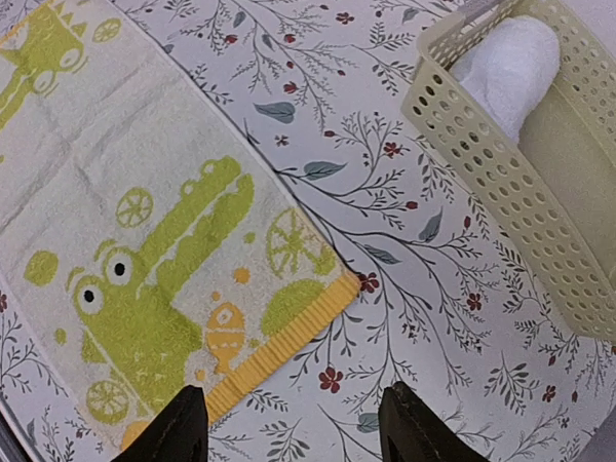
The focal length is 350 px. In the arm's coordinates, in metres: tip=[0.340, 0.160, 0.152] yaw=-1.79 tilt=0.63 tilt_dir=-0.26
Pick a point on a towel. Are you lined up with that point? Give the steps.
Towel: at (162, 268)
Where the gripper would land if lowered straight down: (287, 337)
Error right in the image ≈ -0.090 m
Error up in the image ≈ 0.049 m
Image right, in the arm's axes = (cos(yaw), sin(yaw)) = (cos(-1.79), sin(-1.79)) = (-0.217, -0.976)
Image up, in the arm's axes = (-sin(yaw), cos(yaw)) = (0.976, -0.217)
Move = error right * image right + error up * image up = -0.090 * (-0.217, -0.976) + 0.049 * (0.976, -0.217) = (0.067, 0.077) m
Target = tip + move = (0.340, 0.160) + (0.067, 0.077) = (0.407, 0.237) m
Length of the move = sqrt(0.067^2 + 0.077^2) = 0.102 m
Lined up (within 0.02 m)? 0.102 >= 0.02, so no
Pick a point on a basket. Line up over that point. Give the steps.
Basket: at (546, 189)
Where the gripper would land if lowered straight down: (287, 337)
Error right in the image ≈ 0.161 m
Error up in the image ≈ 0.085 m
Image right, in the arm's axes = (cos(yaw), sin(yaw)) = (cos(-1.79), sin(-1.79)) = (-0.217, -0.976)
Image up, in the arm's axes = (-sin(yaw), cos(yaw)) = (0.976, -0.217)
Move = error right * image right + error up * image up = 0.161 * (-0.217, -0.976) + 0.085 * (0.976, -0.217) = (0.048, -0.176) m
Target = tip + move = (0.340, 0.160) + (0.048, -0.176) = (0.388, -0.016) m
Length of the move = sqrt(0.048^2 + (-0.176)^2) = 0.182 m
Lined up already (within 0.02 m)? 0.182 >= 0.02, so no
